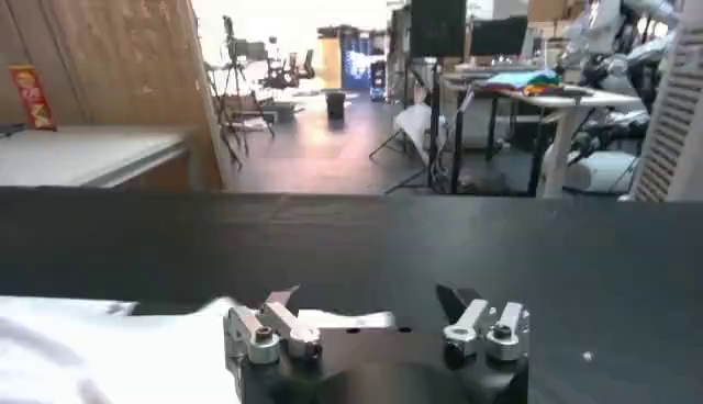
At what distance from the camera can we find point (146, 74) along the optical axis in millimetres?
1286

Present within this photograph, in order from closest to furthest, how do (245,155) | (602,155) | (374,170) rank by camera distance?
(602,155), (374,170), (245,155)

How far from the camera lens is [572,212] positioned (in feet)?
1.704

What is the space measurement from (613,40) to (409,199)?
2656 mm

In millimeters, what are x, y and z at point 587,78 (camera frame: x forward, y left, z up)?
(2334, -1536, 844)

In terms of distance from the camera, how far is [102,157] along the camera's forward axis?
0.902 meters

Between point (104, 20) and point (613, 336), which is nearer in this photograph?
point (613, 336)

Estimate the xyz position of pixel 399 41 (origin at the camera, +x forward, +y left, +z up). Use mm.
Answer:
(2901, -365, 1345)

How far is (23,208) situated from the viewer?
0.614 meters

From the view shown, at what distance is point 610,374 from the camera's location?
0.274 meters

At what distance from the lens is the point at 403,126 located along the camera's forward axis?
321.2cm

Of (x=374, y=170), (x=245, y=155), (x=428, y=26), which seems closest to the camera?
(x=428, y=26)

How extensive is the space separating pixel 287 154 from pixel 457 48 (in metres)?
2.195

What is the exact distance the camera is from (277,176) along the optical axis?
10.381 feet

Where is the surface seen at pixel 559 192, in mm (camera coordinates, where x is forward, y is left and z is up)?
(1633, -943, 64)

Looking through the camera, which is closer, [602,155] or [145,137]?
[145,137]

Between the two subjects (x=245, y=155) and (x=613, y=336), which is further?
(x=245, y=155)

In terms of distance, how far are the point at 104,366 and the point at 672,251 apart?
0.600 m

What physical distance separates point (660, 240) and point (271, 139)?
424.4 cm

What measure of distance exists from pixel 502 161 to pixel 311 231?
3.213 metres

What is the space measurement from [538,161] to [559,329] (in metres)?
2.226

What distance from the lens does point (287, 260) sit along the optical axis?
1.430ft

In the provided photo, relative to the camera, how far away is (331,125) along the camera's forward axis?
194.90 inches
